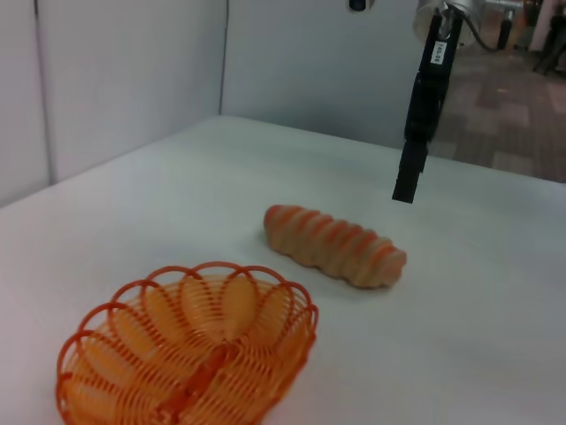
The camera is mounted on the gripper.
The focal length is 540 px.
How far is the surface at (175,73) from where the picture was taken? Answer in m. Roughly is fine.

Roughly 0.76m.

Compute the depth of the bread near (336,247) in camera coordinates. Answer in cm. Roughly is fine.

It's roughly 46cm from the lens.

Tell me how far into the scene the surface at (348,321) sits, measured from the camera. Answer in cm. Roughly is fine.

The depth is 42cm.

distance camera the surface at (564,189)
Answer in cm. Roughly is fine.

Approximately 74cm.

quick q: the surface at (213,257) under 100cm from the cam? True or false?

true

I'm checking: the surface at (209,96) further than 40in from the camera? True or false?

false

